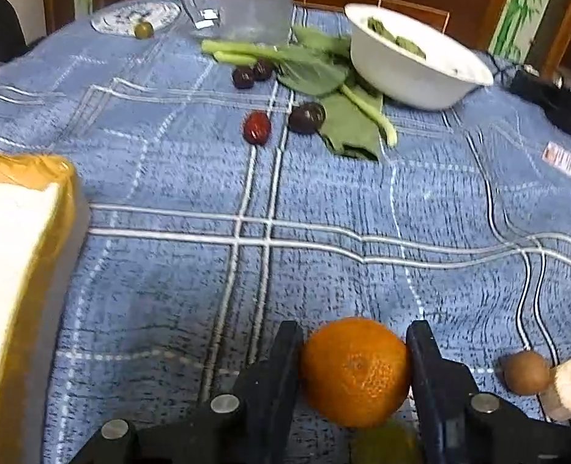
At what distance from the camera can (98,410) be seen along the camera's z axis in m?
0.125

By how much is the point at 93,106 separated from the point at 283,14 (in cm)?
21.0

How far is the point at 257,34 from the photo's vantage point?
352mm

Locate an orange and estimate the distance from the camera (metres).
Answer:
[355, 370], 0.100 metres

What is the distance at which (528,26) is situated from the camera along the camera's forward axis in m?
0.924

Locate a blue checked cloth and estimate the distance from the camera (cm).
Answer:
(418, 213), 21.9 cm

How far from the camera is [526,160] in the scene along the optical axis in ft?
0.930

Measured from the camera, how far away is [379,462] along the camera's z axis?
10.8 cm

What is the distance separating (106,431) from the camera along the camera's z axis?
69 mm

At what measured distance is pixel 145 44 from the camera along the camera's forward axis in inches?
14.64

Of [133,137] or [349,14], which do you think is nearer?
[133,137]

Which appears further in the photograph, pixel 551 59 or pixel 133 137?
pixel 551 59

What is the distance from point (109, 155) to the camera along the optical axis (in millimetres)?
229

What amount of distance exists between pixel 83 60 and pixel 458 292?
0.410 m

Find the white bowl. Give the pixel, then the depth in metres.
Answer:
(418, 66), 0.261 metres

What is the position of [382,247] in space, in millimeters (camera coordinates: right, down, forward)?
(51, 8, 195)

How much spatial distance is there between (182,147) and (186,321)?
5.08 inches

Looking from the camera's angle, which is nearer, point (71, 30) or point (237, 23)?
point (237, 23)

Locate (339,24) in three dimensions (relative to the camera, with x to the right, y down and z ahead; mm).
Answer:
(63, -283, 456)

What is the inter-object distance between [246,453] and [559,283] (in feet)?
0.697
